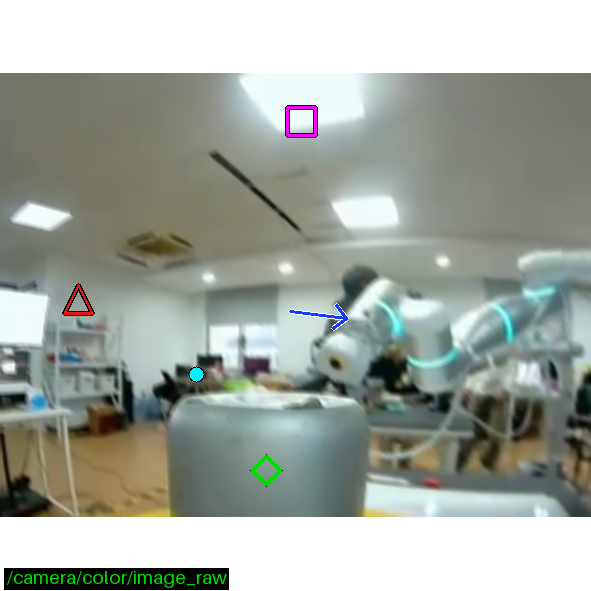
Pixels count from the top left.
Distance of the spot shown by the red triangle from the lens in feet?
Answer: 13.8 ft
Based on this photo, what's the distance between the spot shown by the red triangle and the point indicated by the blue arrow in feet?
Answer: 16.0 ft
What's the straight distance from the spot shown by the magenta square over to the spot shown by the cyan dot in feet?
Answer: 15.6 ft
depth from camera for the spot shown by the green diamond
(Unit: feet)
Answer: 0.2 ft
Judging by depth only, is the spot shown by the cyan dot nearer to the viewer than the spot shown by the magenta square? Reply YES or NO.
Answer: NO
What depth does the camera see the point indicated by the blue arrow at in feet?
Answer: 2.0 ft
